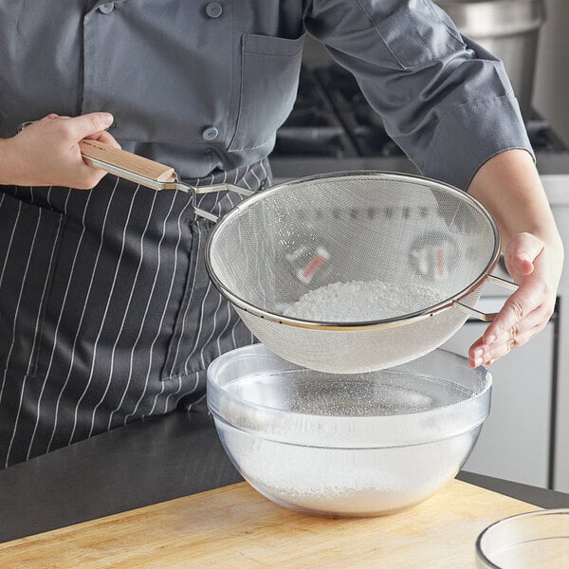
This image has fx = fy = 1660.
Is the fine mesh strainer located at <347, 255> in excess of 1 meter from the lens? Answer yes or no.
yes
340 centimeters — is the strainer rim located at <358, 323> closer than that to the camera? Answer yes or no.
yes
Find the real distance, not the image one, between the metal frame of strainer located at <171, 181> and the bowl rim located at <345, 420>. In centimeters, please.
It's about 27.3 centimeters.
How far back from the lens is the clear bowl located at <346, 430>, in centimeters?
141.8 centimeters from the camera.
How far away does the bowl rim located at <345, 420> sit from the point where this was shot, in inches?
Depth: 55.8 inches.
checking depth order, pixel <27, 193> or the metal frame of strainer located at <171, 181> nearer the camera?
the metal frame of strainer located at <171, 181>
